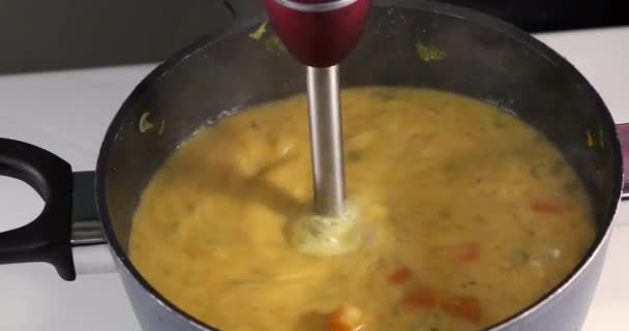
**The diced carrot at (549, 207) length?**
2.3 cm

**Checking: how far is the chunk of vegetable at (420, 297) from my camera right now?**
76.0 cm

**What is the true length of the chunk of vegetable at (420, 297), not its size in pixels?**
2.1 cm

